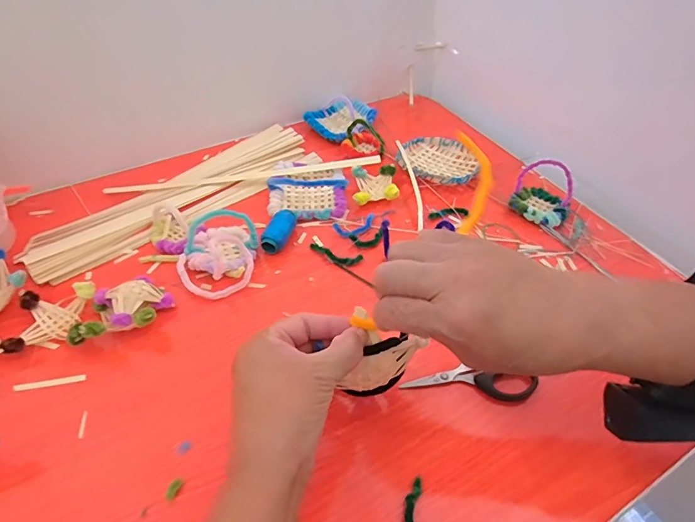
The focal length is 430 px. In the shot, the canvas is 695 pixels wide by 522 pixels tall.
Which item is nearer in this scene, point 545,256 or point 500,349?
point 500,349

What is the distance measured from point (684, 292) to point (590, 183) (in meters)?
0.344

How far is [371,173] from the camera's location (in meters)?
0.560

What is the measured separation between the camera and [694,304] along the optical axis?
0.235 m

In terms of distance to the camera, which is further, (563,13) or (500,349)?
(563,13)

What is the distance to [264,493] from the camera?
9.11 inches

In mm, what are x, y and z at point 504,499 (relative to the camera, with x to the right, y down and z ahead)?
(114, 174, 316)

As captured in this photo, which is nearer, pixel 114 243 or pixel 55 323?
pixel 55 323

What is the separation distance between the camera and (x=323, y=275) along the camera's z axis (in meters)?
0.457

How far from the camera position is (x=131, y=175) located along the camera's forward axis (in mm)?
571

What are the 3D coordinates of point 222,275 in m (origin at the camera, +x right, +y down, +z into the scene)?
(-0.130, 0.015, 0.449)

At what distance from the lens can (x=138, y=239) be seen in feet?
1.582

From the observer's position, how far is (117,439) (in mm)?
345

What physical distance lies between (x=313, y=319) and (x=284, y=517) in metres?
0.122

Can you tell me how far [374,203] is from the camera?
20.67 inches

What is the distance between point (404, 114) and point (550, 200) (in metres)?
0.293

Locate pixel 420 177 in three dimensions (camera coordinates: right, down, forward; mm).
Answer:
(93, -106, 550)

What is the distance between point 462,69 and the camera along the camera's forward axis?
0.688 metres

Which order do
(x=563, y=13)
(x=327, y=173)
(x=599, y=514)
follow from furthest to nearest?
(x=327, y=173)
(x=563, y=13)
(x=599, y=514)

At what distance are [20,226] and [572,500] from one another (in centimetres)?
61.0

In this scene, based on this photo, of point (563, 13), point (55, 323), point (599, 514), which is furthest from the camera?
point (563, 13)

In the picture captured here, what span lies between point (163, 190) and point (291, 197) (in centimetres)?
16.1

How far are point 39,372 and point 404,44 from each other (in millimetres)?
649
